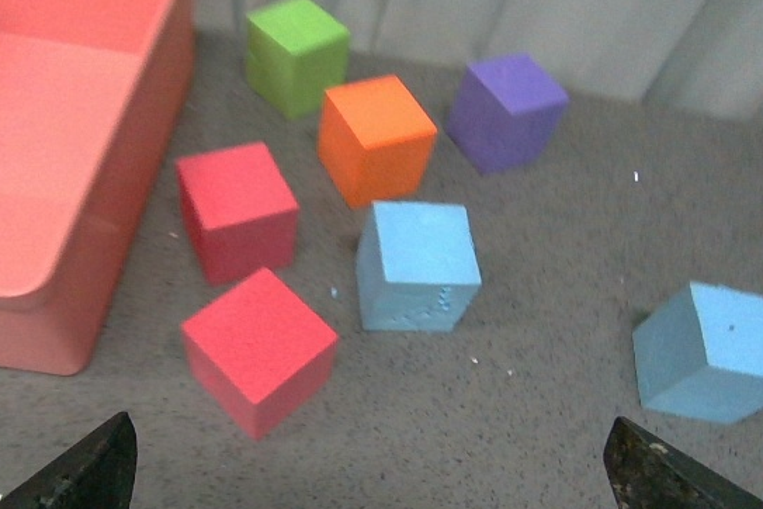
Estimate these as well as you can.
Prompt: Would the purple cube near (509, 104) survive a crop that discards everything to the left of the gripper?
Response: yes

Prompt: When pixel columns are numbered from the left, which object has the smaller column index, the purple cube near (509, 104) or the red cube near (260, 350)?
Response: the red cube

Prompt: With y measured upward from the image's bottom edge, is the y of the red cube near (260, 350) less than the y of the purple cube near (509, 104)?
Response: yes

